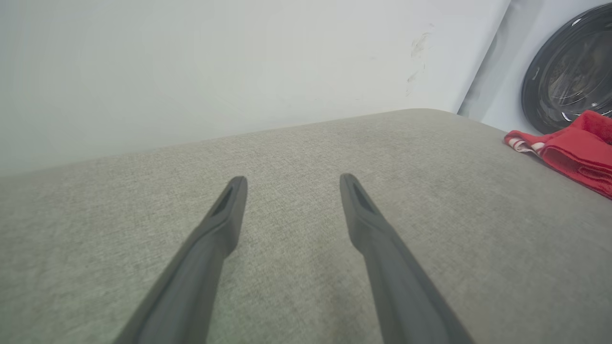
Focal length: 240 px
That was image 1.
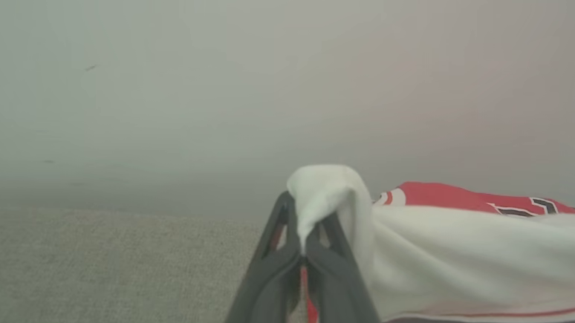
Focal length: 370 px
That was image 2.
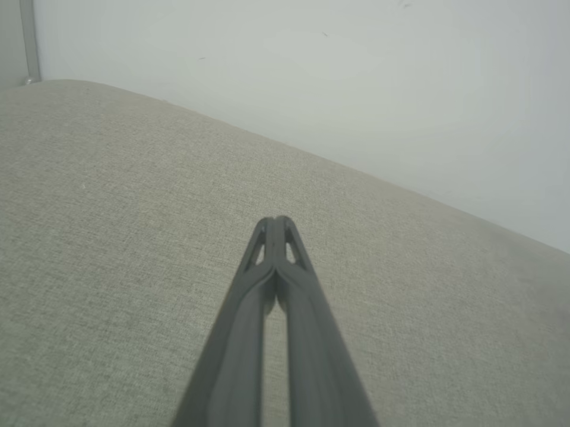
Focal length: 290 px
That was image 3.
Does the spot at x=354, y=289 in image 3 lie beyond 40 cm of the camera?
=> no
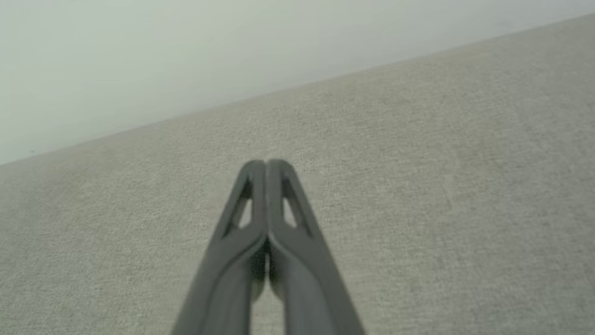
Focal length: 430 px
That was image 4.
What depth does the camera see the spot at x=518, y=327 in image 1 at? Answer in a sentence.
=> The depth is 11.1 cm.
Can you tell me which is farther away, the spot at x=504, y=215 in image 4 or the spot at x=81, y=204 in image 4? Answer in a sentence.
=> The spot at x=81, y=204 in image 4 is the farther one.
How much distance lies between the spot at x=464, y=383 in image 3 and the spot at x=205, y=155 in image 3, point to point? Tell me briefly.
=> Roughly 33.8 cm.
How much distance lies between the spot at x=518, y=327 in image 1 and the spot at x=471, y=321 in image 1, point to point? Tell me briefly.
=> approx 2.6 cm
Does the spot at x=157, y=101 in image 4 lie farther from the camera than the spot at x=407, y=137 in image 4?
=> yes
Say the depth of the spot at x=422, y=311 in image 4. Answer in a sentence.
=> The camera is 22.9 cm from the spot at x=422, y=311 in image 4.
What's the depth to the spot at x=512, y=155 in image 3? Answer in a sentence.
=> It's 61.9 cm away.
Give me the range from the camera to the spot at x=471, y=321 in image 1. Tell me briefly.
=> 11.1 cm, roughly.
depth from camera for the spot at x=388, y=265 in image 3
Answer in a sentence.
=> I'd say 29.9 cm.
